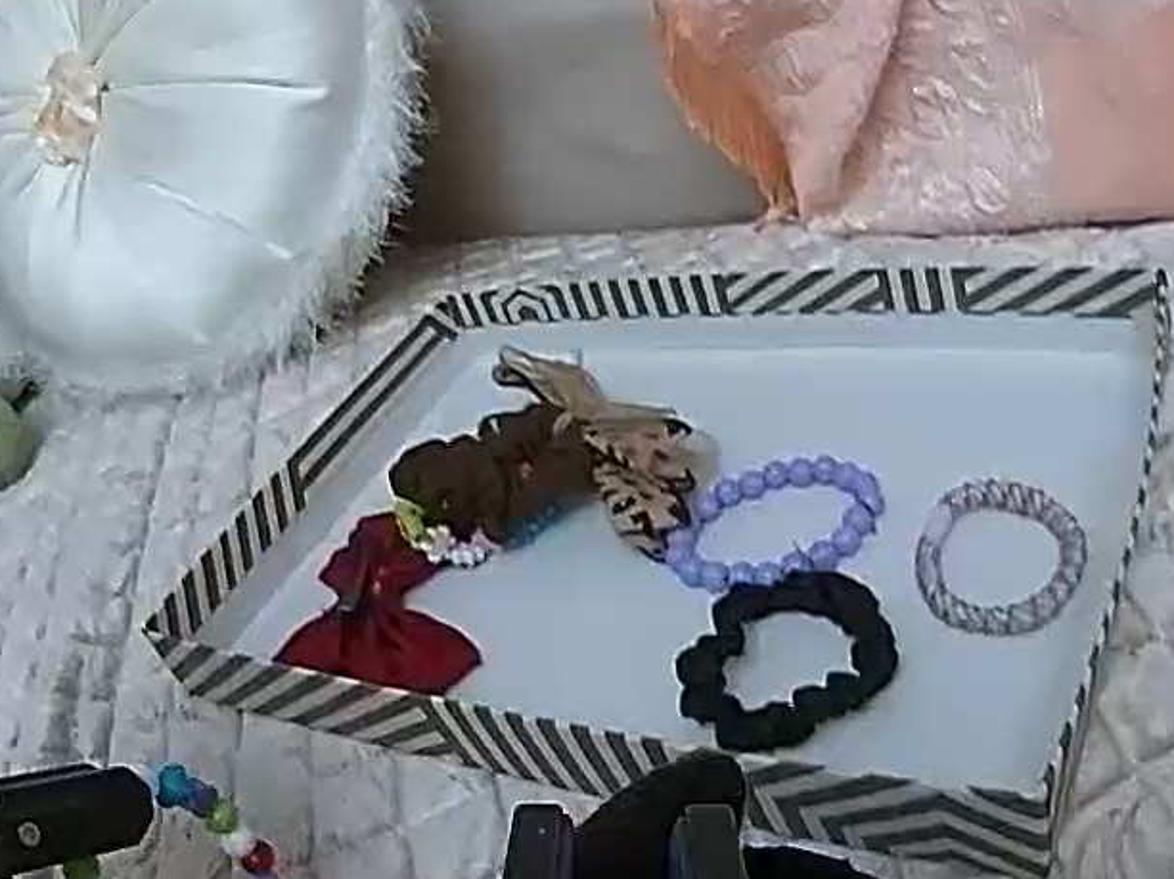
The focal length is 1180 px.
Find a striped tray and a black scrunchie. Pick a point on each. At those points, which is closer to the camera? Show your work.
Striped tray: pixel (929, 372), depth ≈ 43.4 cm
Black scrunchie: pixel (824, 598), depth ≈ 35.3 cm
Depths: 35.3 < 43.4
Answer: black scrunchie
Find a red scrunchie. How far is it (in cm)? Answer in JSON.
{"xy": [376, 640], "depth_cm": 40.2}
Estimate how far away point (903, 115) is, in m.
0.52
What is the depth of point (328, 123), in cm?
58.6
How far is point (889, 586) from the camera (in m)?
0.36
